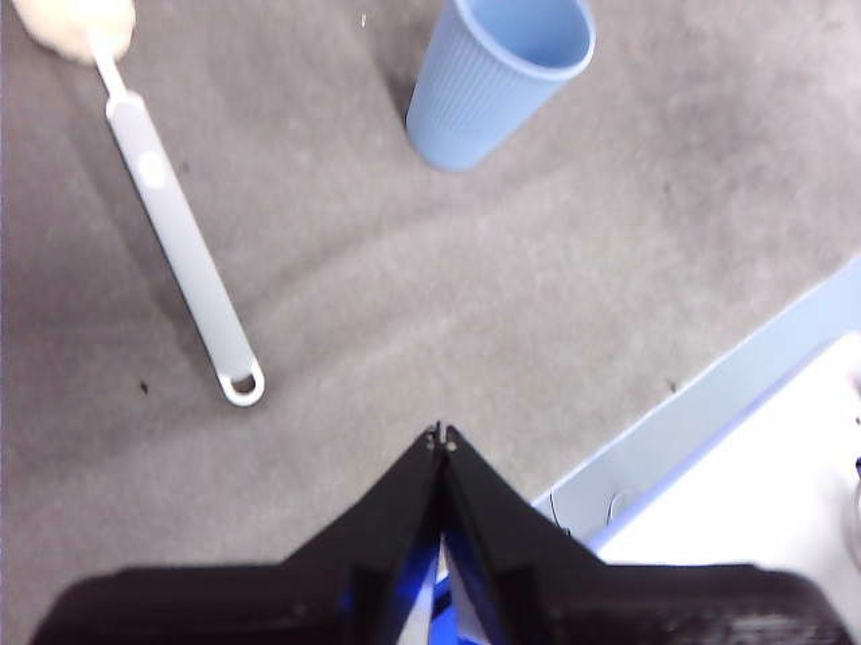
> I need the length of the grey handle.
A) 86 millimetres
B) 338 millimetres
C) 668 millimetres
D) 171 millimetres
D)
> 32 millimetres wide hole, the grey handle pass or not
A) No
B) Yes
B)
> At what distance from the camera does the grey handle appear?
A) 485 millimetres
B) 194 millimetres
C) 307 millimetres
C)
